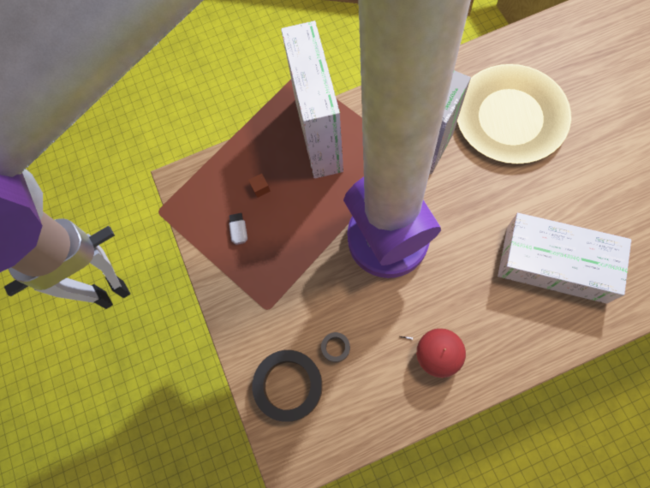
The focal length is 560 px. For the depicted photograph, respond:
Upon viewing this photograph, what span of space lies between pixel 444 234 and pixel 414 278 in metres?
0.10

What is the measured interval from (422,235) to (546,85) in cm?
44.9

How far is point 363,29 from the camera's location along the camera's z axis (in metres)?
0.43

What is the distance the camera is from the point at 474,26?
2162mm

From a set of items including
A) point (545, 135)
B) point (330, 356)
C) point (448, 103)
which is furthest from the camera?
point (545, 135)

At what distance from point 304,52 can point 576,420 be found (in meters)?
1.43

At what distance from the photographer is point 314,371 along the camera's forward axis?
2.939 feet

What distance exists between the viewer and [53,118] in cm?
29.8

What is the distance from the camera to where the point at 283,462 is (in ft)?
2.88

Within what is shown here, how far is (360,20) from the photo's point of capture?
0.43 metres

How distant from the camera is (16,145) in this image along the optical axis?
301 mm

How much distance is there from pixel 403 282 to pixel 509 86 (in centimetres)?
43.5

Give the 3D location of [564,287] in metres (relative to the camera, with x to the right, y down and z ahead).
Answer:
(0.391, 0.070, 0.905)

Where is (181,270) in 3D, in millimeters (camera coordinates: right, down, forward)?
(-497, 90, 1928)

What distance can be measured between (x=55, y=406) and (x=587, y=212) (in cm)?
167.8

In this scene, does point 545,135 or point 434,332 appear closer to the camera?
point 434,332

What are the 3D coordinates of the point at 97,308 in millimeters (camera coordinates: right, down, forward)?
(-776, 220, 1904)

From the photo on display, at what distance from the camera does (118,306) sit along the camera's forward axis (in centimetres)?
190.1

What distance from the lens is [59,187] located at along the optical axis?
2055 mm

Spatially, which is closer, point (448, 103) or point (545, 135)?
point (448, 103)

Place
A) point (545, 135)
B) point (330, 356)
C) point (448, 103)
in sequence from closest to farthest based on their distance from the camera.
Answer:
point (448, 103)
point (330, 356)
point (545, 135)

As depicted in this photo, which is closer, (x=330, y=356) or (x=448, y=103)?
(x=448, y=103)

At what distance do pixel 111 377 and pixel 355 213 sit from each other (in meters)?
1.32
